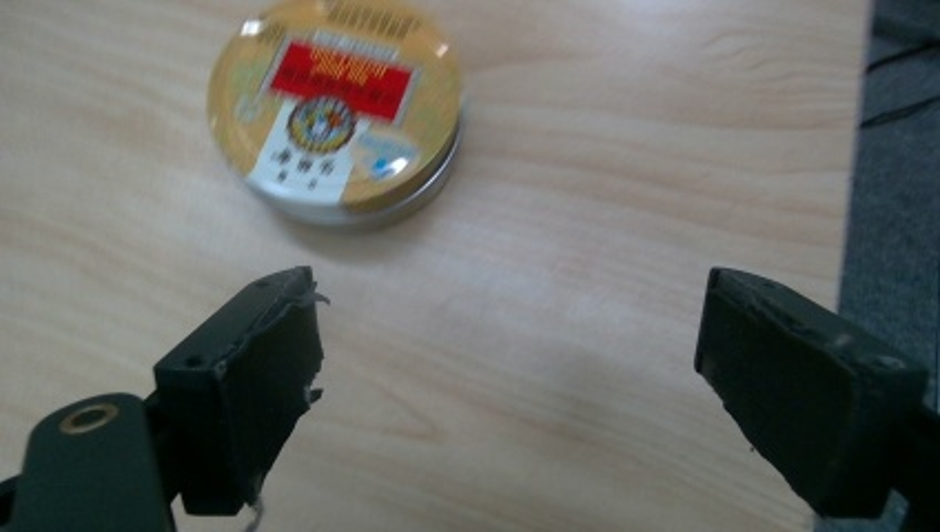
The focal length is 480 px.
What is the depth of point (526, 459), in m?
0.128
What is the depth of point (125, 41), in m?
0.164
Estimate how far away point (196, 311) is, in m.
0.139
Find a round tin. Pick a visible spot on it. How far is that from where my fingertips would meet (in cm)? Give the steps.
Where the fingertips would meet: pixel (506, 302), depth ≈ 11.2 cm
Round tin: pixel (333, 83), depth ≈ 13.3 cm
Ahead = object depth - fingertip depth = 13.3 - 11.2 = 2.1 cm
Right of the fingertips ≈ -4.6 cm
Down from the fingertips ≈ -5.9 cm
Total distance = √(ahead² + right² + down²) = √(2.1² + (-4.6)² + (-5.9)²) = 7.8 cm
